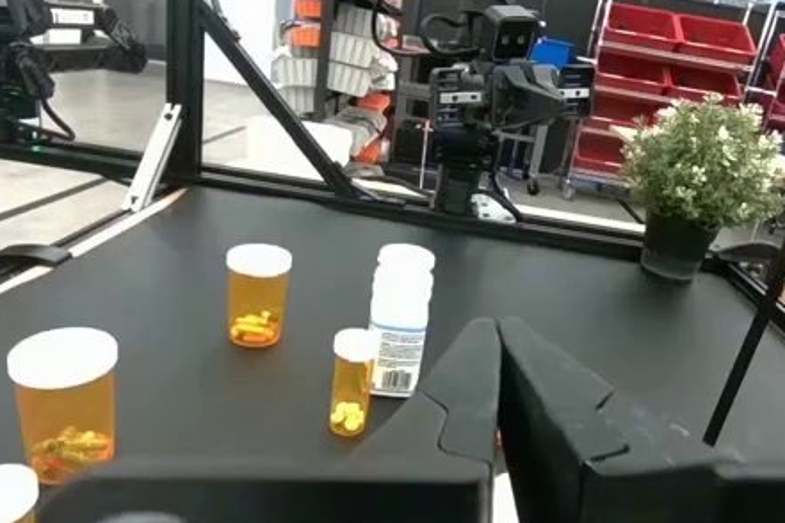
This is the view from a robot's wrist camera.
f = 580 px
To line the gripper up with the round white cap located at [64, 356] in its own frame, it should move 0.19 m left and 0.09 m down.
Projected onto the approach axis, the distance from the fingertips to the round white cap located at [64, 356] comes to 0.14 m.
